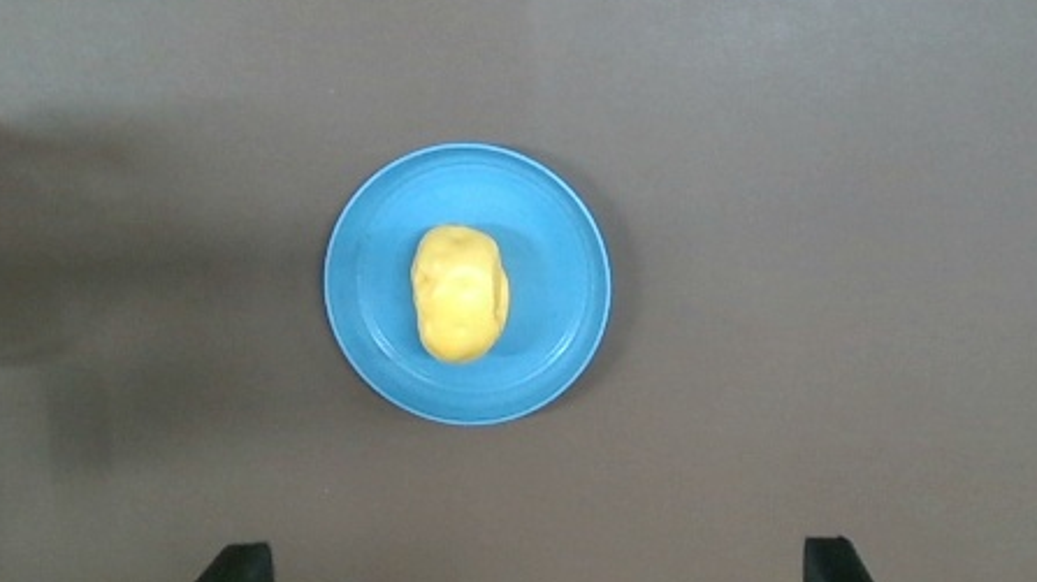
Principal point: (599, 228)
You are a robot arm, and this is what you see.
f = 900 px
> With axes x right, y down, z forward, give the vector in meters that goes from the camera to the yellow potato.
(-0.089, 0.039, 0.583)
